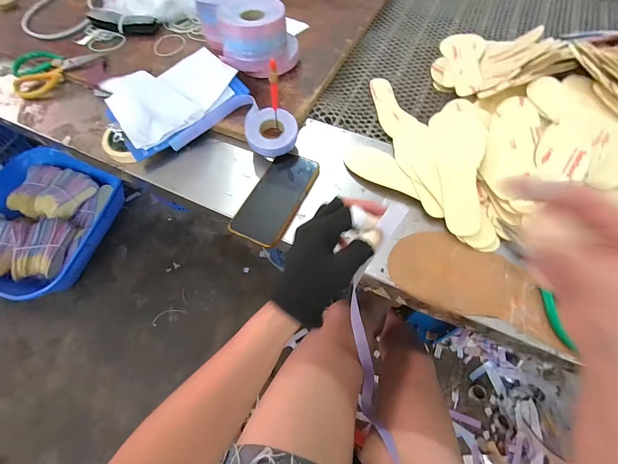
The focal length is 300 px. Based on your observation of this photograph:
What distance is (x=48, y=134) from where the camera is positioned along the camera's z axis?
0.534 meters

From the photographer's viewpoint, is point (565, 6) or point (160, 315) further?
point (160, 315)

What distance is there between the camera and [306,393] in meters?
0.448

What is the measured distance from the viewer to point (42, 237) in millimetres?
1097

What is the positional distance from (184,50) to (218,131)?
26.0 centimetres

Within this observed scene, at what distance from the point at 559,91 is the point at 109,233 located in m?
1.433

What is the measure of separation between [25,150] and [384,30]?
1.533 meters

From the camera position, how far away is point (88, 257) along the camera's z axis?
115.3 centimetres

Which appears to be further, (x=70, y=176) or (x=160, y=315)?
(x=70, y=176)

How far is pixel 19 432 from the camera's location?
1027 mm

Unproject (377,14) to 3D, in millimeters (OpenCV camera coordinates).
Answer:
(167, -529, 729)

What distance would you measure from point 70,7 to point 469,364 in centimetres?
149.3

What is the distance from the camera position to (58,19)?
70.3 cm

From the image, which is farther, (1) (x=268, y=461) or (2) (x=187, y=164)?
(2) (x=187, y=164)

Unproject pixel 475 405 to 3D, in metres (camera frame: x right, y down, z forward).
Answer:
(0.511, 0.530, 0.917)

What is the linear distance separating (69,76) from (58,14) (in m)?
0.263

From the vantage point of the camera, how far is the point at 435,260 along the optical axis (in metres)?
0.400

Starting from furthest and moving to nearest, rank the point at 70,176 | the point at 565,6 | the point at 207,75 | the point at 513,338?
the point at 70,176 > the point at 565,6 > the point at 207,75 > the point at 513,338

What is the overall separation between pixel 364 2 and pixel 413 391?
831 millimetres

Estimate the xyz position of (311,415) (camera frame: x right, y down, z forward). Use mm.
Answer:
(4, 266, 433)

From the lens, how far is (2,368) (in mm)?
1017

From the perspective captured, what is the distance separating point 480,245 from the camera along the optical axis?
0.395 meters

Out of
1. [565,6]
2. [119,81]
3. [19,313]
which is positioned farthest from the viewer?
[19,313]
